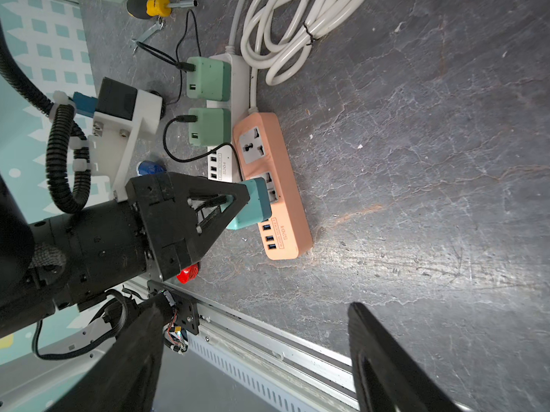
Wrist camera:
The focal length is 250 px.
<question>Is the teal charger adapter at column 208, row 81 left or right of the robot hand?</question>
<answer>Looks like left.</answer>
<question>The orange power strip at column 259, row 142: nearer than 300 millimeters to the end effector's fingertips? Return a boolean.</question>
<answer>true</answer>
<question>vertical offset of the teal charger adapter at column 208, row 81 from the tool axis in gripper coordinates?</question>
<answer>Move 0.059 meters up.</answer>
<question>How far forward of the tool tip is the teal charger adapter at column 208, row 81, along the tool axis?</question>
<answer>About 0.235 meters, forward only.</answer>
